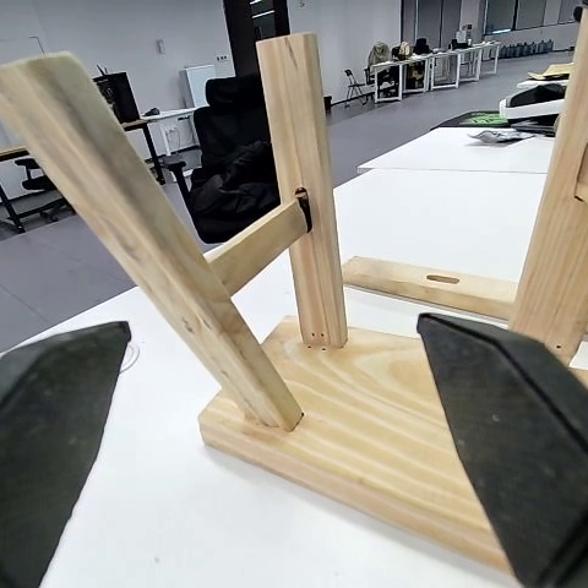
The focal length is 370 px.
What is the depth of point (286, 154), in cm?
23.2
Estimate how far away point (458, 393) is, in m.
0.082
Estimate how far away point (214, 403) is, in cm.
26.6
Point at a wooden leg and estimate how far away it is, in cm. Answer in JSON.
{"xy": [287, 58], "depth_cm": 20.4}
